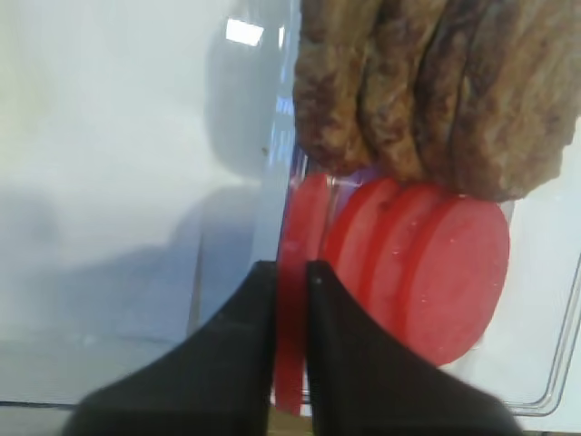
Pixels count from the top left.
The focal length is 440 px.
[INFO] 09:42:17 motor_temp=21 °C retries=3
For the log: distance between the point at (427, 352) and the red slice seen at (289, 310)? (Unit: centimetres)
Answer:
12.1
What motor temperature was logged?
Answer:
The logged motor temperature was 21 °C.
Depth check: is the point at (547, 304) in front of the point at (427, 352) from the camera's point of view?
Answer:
nope
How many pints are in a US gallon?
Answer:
There are 8 US pints in a US gallon.
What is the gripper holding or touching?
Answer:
A thin red piece, seen edge-on.
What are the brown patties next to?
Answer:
The brown patties are next to a row of round red slices.
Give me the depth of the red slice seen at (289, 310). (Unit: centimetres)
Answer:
11.1
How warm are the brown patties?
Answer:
I can't tell their temperature from a photo.
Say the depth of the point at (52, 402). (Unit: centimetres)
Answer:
19.6
